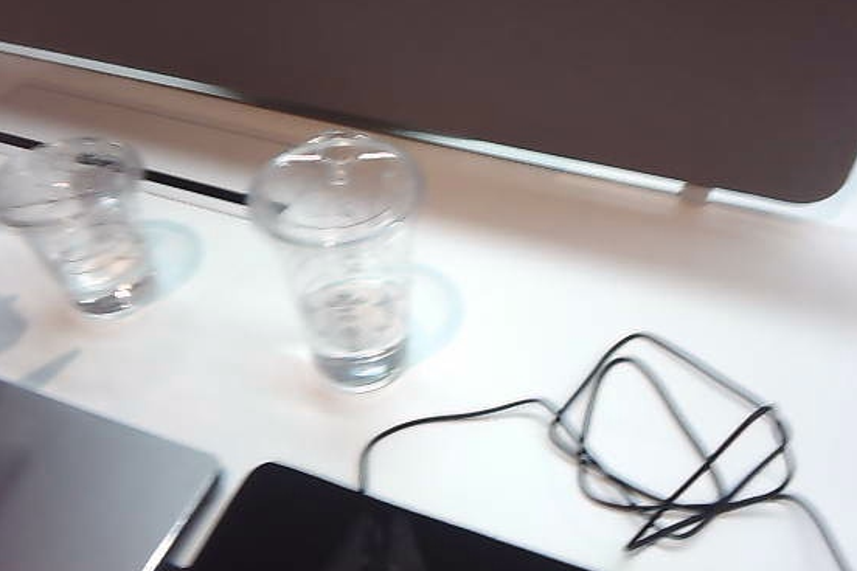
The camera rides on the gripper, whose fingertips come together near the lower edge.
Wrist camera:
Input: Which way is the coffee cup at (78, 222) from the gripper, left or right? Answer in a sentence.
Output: To line up with the coffee cup at (78, 222), the gripper must shift left.
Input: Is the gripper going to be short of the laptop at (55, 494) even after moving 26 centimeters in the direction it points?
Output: No.
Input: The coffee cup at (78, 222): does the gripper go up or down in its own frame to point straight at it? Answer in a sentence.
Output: In the gripper's own frame, pointing straight at the coffee cup at (78, 222) requires the gripper to move down.
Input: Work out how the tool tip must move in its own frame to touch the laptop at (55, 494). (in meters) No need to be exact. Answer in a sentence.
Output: In the gripper frame, the offset from the fingertips to the laptop at (55, 494) is 0.21 meters left, 0.23 meters down and 0.20 meters forward.
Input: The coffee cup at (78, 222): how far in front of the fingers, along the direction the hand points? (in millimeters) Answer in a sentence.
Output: For the fingertips to be even with the coffee cup at (78, 222), the arm must advance 332 millimeters.
